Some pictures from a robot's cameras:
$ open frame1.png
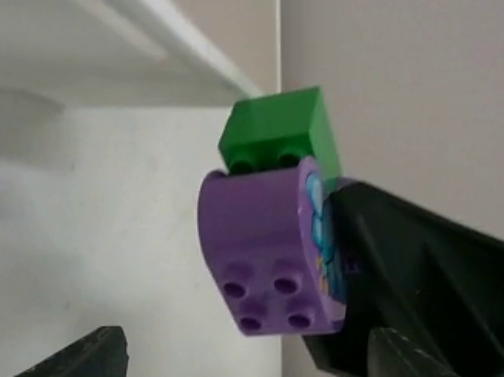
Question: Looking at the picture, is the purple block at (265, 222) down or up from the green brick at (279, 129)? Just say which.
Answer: Down.

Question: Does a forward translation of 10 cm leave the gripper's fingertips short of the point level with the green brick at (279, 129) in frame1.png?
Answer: No.

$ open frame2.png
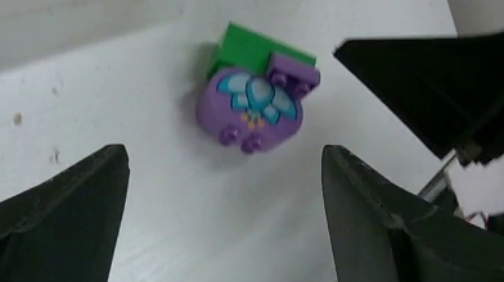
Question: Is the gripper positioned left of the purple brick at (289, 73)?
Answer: Yes.

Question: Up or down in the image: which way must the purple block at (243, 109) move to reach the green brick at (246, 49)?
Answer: Up.

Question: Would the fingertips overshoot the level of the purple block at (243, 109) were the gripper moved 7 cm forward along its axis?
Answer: No.

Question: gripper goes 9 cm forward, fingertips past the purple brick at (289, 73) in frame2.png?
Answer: No.

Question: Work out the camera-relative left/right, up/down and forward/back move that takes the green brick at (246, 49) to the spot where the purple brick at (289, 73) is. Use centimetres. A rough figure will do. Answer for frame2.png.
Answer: Right: 3 cm; down: 2 cm; back: 1 cm.

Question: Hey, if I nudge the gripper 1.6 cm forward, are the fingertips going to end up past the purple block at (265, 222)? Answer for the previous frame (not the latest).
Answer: No.

